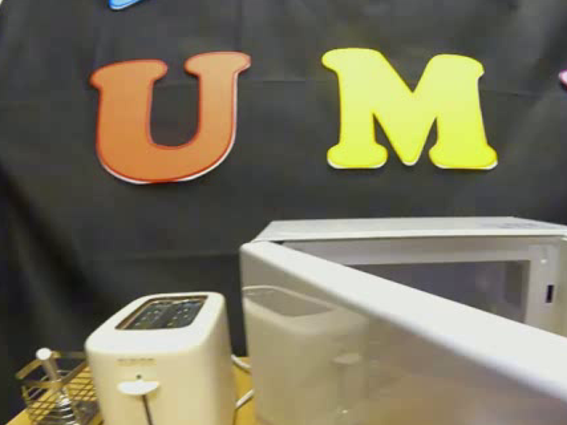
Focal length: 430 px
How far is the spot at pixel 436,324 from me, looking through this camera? ~13.6 cm.
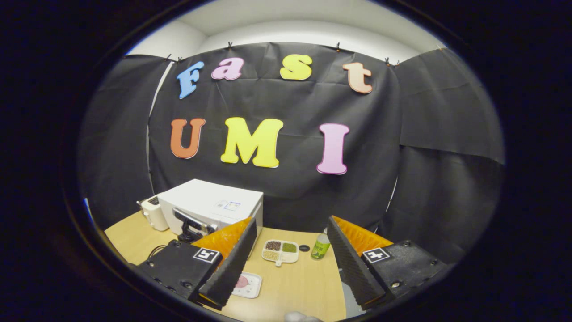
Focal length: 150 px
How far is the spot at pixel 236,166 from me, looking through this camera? ~80.3 cm.
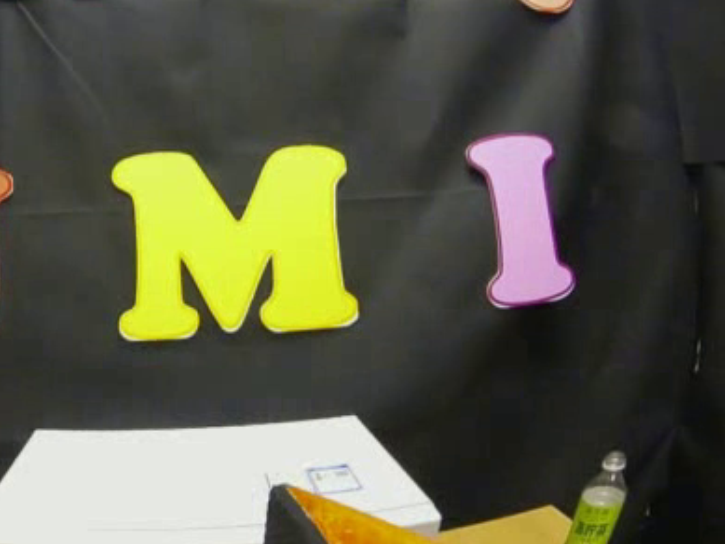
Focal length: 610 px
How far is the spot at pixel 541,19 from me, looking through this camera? ~94.7 cm.
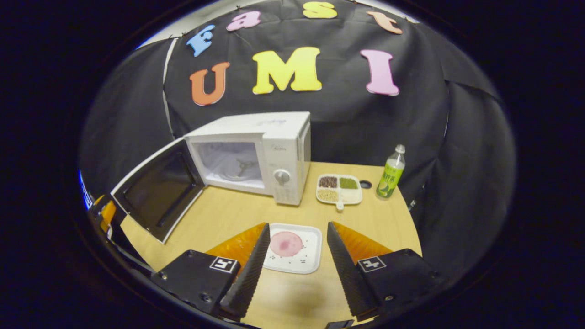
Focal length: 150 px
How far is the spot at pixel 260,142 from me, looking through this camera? ~36.5 cm.
